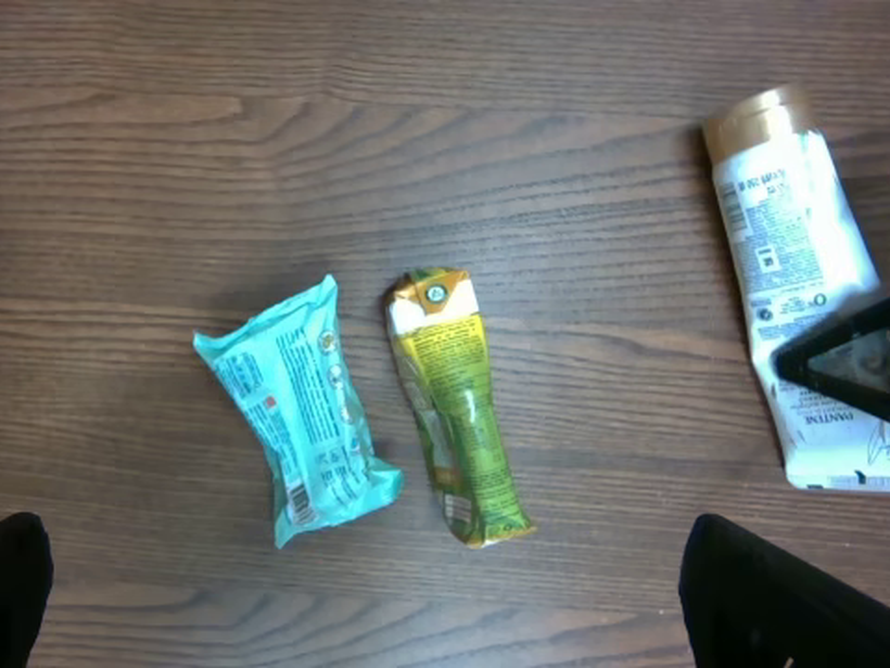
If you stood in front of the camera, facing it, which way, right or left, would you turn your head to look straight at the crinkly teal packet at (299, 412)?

right

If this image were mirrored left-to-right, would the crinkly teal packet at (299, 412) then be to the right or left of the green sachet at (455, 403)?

right

